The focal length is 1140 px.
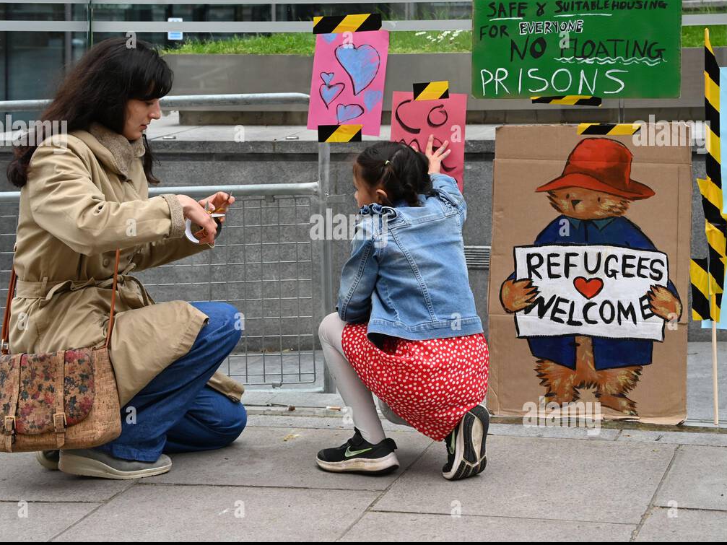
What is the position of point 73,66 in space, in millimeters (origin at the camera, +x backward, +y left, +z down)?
(-4245, 1083, -768)

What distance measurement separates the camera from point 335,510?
392 centimetres

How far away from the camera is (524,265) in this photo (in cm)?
492

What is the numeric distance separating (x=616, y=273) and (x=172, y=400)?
1.92 metres

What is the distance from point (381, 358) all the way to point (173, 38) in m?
3.51

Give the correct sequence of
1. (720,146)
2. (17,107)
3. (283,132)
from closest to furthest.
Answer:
1. (720,146)
2. (17,107)
3. (283,132)

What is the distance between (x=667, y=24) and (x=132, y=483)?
2823mm

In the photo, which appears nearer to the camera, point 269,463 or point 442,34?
point 269,463

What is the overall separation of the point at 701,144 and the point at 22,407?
13.1ft

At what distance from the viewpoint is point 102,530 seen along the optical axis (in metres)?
3.75

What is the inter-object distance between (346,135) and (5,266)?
2.19 metres

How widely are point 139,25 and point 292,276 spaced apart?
187 cm

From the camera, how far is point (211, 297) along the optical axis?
630 cm

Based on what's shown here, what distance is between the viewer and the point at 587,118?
5.81 metres

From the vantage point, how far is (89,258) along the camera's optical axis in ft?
13.7

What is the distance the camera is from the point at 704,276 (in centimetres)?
484

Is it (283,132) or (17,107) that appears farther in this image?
(283,132)

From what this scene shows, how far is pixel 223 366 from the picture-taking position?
624 cm

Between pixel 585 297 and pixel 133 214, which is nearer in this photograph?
pixel 133 214

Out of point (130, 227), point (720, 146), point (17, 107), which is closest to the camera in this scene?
point (130, 227)

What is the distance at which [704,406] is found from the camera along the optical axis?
5.30m

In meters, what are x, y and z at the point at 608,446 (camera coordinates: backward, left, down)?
(-4.58, -0.98, 0.69)

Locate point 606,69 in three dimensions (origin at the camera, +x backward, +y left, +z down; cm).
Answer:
(-478, -101, -85)
